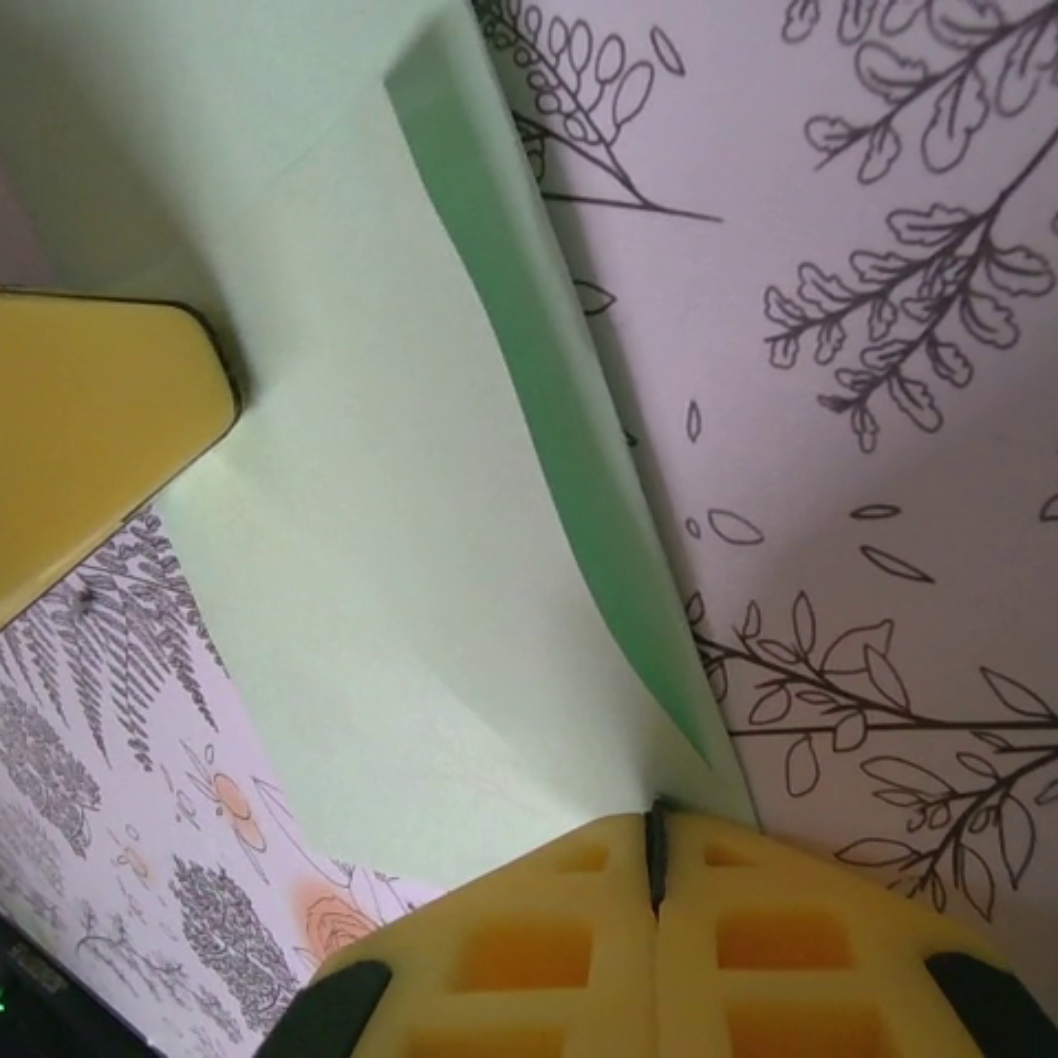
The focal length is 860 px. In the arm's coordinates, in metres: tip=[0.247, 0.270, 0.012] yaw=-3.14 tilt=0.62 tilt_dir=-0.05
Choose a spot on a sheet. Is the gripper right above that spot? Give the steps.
Sheet: pixel (400, 574)
Where the gripper would land: (667, 844)
Error right in the picture: about -0.037 m
Error up in the picture: about 0.024 m
Picture right, in the arm's axes = (cos(yaw), sin(yaw)) = (cos(-3.14), sin(-3.14)) = (-1.000, -0.002)
Picture up, in the arm's axes = (-sin(yaw), cos(yaw)) = (0.002, -1.000)
Move = error right * picture right + error up * picture up = -0.037 * (-1.000, -0.002) + 0.024 * (0.002, -1.000) = (0.037, -0.024) m
Target = tip + move = (0.247, 0.270) + (0.037, -0.024) = (0.284, 0.246) m
Distance to move = sqrt(0.037^2 + (-0.024)^2) = 0.044 m
Lined up (within 0.02 m)? 0.044 >= 0.02, so no
